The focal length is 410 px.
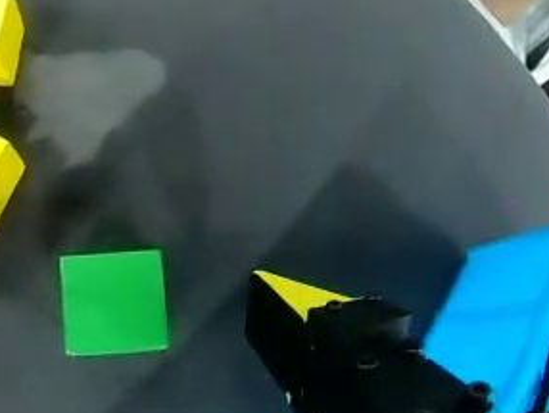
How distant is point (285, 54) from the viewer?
17.4 centimetres

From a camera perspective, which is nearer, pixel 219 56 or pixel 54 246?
pixel 54 246

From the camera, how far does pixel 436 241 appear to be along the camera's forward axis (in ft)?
0.60

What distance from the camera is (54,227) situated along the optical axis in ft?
0.42

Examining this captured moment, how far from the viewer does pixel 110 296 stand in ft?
0.34

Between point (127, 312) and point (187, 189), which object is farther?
point (187, 189)

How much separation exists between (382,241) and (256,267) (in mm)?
58

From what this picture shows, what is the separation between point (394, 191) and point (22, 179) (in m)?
0.15

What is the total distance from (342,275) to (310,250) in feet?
0.06

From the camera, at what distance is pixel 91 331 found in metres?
0.10

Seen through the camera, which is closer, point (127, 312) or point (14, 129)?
point (127, 312)

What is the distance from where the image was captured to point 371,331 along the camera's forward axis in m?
0.09

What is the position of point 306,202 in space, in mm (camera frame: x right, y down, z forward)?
(13, -1, 162)

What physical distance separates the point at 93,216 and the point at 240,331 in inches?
2.68

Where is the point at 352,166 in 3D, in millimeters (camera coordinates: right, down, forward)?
(34, -16, 173)

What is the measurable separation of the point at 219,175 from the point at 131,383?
0.08 m

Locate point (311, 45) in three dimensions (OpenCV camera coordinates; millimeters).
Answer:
(21, -73, 180)

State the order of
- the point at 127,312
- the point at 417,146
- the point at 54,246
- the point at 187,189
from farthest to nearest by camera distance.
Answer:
the point at 417,146 → the point at 187,189 → the point at 54,246 → the point at 127,312

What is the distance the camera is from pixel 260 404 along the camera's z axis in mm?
142

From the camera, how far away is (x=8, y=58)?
0.12m

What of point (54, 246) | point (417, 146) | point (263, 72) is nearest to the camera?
point (54, 246)

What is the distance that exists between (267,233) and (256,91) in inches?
2.29

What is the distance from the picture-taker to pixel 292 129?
0.546 feet
